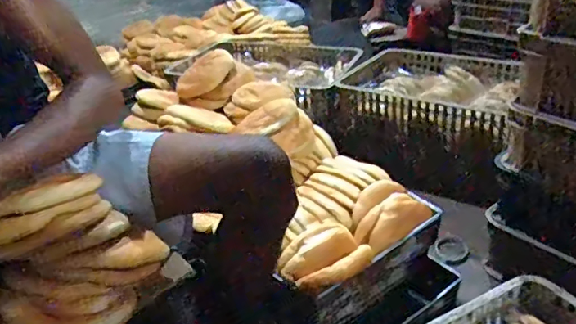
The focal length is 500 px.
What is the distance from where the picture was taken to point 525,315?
89.2 cm

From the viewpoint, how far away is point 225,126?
114.8cm

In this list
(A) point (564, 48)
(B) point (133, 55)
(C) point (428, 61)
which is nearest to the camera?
(A) point (564, 48)

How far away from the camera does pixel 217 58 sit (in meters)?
1.284

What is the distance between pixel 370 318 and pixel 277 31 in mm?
1707

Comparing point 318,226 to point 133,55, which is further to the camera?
point 133,55

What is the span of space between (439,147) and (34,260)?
44.07 inches

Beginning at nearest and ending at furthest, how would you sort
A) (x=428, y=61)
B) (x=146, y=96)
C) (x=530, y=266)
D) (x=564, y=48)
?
(x=564, y=48), (x=530, y=266), (x=146, y=96), (x=428, y=61)

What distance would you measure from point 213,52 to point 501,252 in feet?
2.754

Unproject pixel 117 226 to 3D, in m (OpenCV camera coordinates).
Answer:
(-0.216, 0.081, 0.640)

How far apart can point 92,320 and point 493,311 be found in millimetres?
678

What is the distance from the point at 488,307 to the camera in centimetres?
91.0

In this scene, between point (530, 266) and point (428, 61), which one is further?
point (428, 61)

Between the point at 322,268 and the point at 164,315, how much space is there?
28.7 cm

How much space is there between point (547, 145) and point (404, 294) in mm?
392

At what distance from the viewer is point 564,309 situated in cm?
87.3

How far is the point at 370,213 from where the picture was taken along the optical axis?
974 millimetres

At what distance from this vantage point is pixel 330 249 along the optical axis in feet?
2.964

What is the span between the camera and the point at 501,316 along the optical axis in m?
0.902

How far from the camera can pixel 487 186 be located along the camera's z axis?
1.393 meters

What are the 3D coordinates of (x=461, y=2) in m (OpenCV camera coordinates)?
(0.696, -0.637, 2.017)

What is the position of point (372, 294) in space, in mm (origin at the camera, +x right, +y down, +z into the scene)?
(153, 241, 912)

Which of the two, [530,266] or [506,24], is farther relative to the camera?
[506,24]
